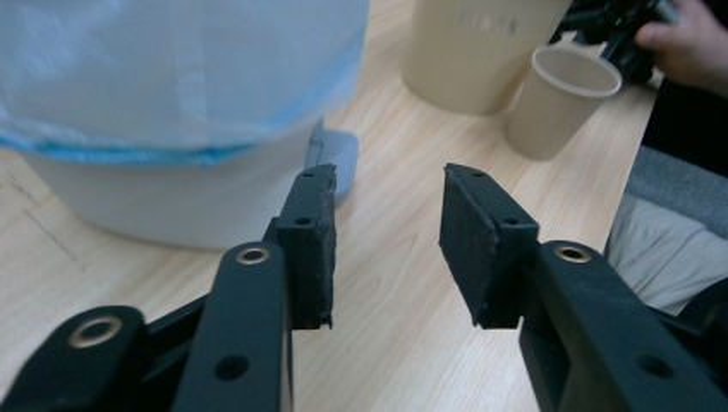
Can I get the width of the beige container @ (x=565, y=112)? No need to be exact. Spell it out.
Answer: Six centimetres
